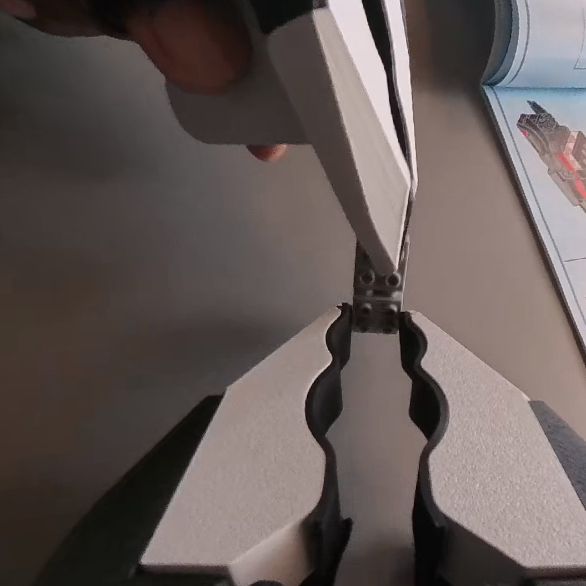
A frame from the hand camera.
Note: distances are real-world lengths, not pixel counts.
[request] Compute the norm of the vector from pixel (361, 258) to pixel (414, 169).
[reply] 1.2 in.
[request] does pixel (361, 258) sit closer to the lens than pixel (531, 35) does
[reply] Yep.
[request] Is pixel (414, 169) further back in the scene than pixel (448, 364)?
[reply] Yep.
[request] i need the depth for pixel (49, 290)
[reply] 6.4 in.
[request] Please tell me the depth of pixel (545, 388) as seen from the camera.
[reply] 6.5 in.
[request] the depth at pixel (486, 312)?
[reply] 7.0 in.
